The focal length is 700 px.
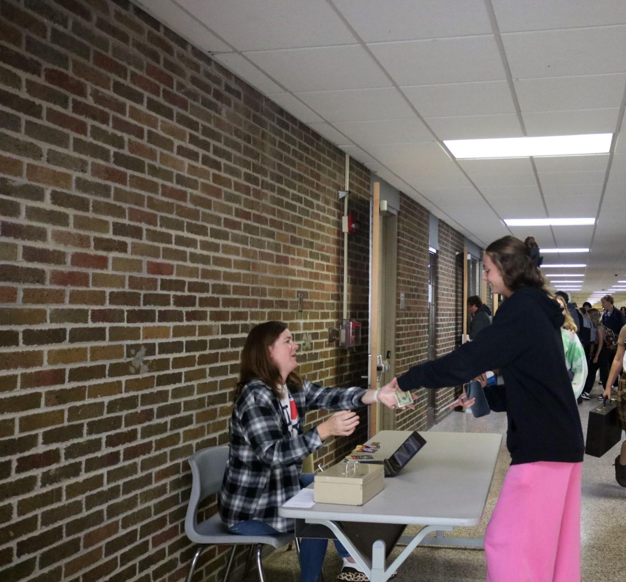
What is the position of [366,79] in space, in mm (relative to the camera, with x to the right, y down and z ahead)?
(291, -1150, 3799)

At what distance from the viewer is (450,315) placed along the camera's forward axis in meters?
10.4

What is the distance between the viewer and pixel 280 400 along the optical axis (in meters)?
3.06

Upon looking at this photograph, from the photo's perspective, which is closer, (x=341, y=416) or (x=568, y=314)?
(x=341, y=416)

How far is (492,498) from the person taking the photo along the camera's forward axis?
5211mm

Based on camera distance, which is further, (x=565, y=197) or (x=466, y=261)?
(x=466, y=261)

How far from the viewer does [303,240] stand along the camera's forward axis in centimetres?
477

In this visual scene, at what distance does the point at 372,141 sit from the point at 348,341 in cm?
152

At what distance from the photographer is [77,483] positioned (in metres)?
2.57

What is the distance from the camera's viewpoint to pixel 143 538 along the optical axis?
2969 mm

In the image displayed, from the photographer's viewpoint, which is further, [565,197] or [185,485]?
[565,197]

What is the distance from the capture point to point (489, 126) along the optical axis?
467 centimetres

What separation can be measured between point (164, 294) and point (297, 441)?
3.03 feet

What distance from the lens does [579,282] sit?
72.2 feet

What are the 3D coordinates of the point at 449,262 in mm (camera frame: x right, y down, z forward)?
(2014, -418, 10273)

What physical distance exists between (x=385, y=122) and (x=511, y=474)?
111 inches

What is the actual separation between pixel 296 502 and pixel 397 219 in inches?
200

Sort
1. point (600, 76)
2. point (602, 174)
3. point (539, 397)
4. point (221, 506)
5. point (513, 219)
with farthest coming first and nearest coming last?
1. point (513, 219)
2. point (602, 174)
3. point (600, 76)
4. point (221, 506)
5. point (539, 397)

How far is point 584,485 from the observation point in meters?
5.75

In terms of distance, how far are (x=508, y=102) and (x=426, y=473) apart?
7.65 feet

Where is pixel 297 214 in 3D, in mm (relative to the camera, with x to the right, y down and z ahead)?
(-106, -508, 4645)

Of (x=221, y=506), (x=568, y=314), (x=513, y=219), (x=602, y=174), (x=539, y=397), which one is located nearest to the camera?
(x=539, y=397)

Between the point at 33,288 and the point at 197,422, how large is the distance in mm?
1295
